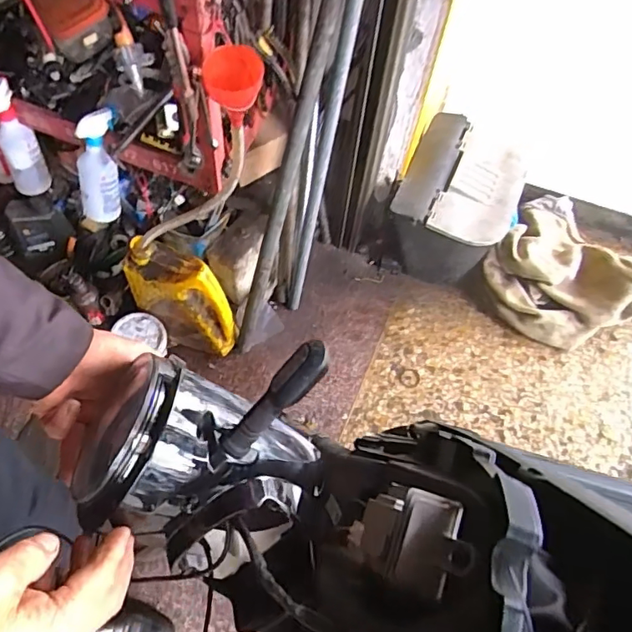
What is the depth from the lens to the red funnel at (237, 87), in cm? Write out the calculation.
Edges: (232, 44), (232, 120)
Real size across the view ~ 10.6 cm
Apparent size = 120 - 44 = 76 px
Focal length ~ 530 px
Depth = focal length * real size / apparent size = 530 * 10.6 / 76 = 73.9 cm
